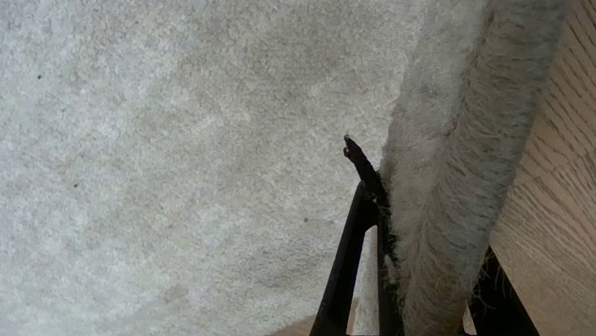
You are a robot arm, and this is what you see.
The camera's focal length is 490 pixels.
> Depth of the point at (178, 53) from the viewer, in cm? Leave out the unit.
29.2
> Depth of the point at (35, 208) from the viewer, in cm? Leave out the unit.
40.8
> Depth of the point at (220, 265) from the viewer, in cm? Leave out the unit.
44.0
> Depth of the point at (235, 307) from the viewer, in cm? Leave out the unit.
49.4
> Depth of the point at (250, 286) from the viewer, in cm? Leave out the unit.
46.0
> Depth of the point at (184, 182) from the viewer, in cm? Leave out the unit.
36.8
